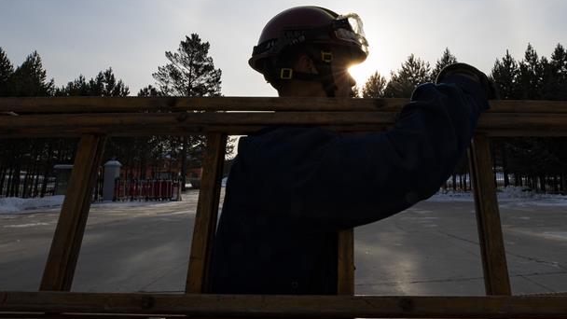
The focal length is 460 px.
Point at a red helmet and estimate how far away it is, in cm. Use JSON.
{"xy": [308, 38], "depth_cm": 115.3}
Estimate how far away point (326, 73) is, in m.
1.142
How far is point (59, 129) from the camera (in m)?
1.063
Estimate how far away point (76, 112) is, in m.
1.089
